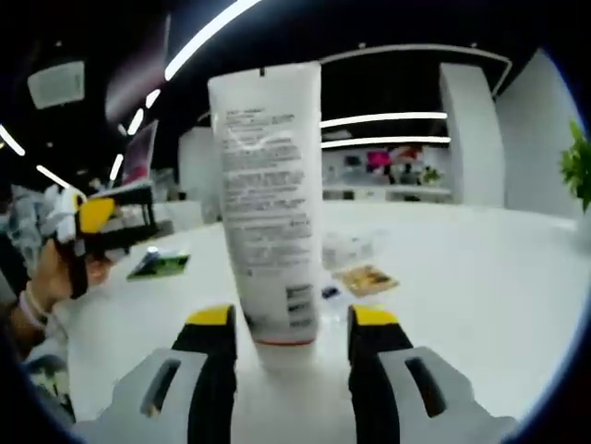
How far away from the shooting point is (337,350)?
0.430 ft

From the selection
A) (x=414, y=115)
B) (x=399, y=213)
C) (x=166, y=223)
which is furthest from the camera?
(x=414, y=115)

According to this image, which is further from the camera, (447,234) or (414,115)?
(414,115)

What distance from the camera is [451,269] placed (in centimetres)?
21.6

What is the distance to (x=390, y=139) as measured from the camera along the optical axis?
4473 mm

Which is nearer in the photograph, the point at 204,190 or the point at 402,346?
the point at 402,346

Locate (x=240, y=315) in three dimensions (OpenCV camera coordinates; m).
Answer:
(-0.055, 0.098, 0.184)

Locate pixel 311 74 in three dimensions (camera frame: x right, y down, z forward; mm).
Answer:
(8, -68, 71)

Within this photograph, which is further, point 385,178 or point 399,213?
point 385,178

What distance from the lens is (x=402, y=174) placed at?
373.2 cm

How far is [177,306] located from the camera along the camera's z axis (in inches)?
7.59

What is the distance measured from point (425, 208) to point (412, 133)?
4946 millimetres

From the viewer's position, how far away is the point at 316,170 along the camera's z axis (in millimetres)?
82

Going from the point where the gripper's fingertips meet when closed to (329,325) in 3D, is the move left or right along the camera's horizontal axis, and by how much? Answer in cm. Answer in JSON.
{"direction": "right", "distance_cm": 2.2}

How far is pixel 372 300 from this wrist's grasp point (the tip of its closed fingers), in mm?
105

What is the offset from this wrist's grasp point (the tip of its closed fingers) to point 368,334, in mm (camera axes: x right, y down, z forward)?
(23, -4, -53)

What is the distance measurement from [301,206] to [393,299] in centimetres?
17.6

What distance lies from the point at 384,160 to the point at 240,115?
527.5 centimetres

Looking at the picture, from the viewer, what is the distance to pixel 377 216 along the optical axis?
622 millimetres

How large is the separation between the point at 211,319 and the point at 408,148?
5.577 metres

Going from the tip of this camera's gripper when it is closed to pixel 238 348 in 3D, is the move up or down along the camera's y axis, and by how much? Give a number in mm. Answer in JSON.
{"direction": "down", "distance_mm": 52}

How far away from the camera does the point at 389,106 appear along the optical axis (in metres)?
3.448

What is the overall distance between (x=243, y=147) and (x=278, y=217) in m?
0.034

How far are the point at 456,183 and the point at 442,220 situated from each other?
2.437 m

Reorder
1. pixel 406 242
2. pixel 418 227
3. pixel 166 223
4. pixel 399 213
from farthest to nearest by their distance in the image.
pixel 166 223 → pixel 399 213 → pixel 418 227 → pixel 406 242

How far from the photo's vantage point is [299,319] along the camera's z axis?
9.3cm

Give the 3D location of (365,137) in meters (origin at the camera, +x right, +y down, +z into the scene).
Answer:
(1.966, -2.308, 4.774)
